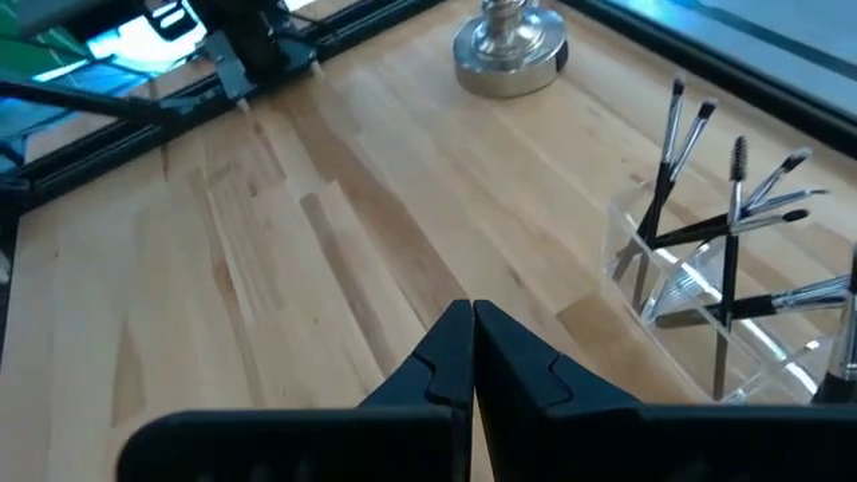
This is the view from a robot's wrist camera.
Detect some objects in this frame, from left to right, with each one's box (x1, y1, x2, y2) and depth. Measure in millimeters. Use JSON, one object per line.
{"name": "silver metal lamp base", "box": [453, 7, 568, 98], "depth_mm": 451}
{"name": "clear acrylic brush holder", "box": [603, 182, 836, 404], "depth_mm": 277}
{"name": "black makeup brush", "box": [633, 78, 684, 305], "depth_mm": 276}
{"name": "black makeup brush", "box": [652, 209, 809, 249], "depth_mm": 275}
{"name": "black makeup brush", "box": [655, 274, 850, 329], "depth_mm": 214}
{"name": "black makeup brush", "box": [712, 137, 747, 399], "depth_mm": 233}

